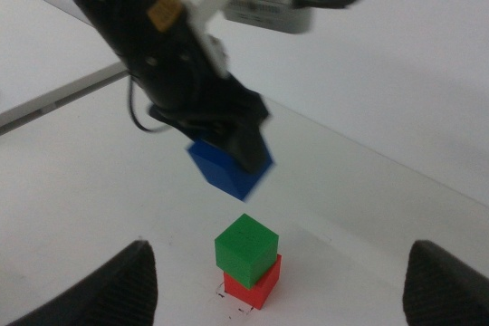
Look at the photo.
### Say how far the tool tip is from the matte green cube at 246,244. Use cm.
About 31.9 centimeters.

### What distance is the small matte dark blue cube at 226,177 from the robot's fingertips (cm)?
About 22.7 centimeters.

### Camera-to-red cube at 253,295 range (cm)?
About 47.2 centimeters.

### left or right for the red cube at 253,295
Left.

### in gripper frame, up/down to the red cube at 253,295 (cm)?
23.6 centimeters down.

